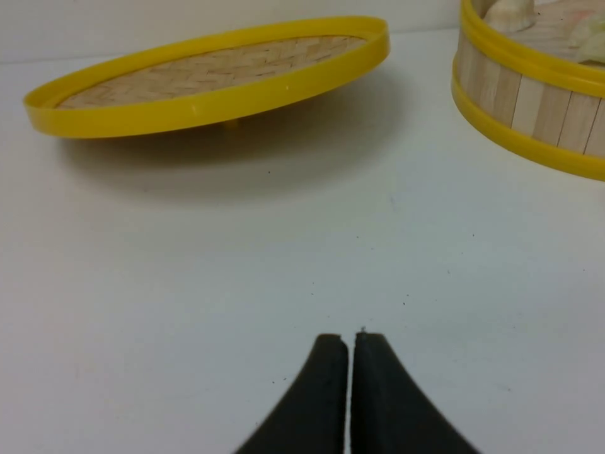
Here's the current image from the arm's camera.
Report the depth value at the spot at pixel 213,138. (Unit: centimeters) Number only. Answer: 43.3
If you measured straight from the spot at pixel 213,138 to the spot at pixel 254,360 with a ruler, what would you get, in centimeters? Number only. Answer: 20.9
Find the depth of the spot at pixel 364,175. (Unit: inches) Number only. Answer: 15.2
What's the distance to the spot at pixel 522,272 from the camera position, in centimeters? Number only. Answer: 30.8
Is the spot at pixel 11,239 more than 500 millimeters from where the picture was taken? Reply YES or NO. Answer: NO.
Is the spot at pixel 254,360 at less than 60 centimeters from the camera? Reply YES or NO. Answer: YES.
